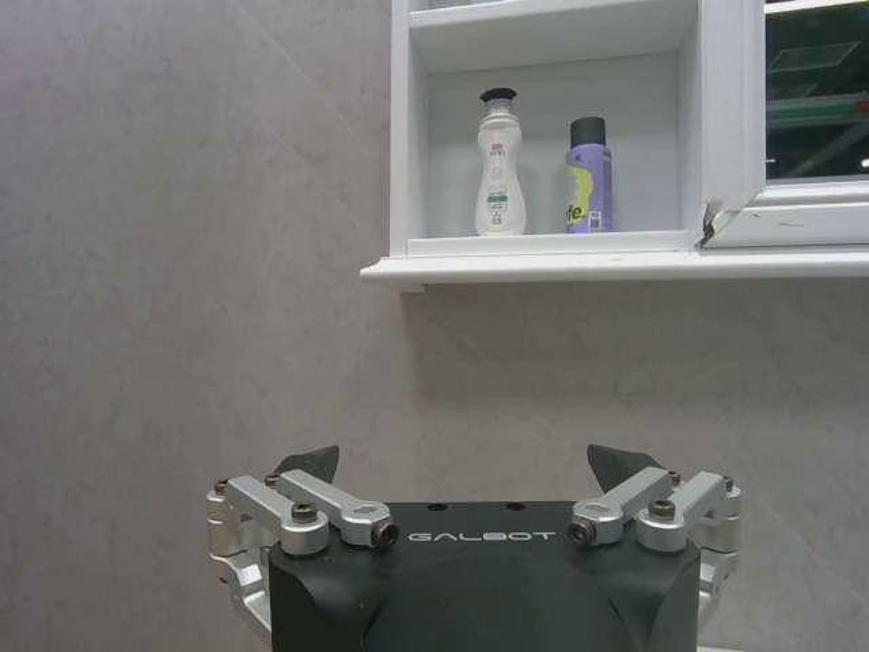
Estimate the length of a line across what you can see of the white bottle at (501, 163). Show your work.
True span ≈ 14.1 cm
Edge pixels: (501, 88), (501, 234)
Span in pixels = 234 − 88 = 146 px
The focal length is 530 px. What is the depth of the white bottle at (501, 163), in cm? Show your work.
Depth = focal length × true span / span in pixels = 530 × 14.1 / 146 = 51.2 cm
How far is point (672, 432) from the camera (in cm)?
53.8
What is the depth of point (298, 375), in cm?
63.0
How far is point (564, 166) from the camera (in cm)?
56.6
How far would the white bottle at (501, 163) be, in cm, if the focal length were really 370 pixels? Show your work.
Depth = focal length × true span / span in pixels = 370 × 14.1 / 146 = 35.7 cm
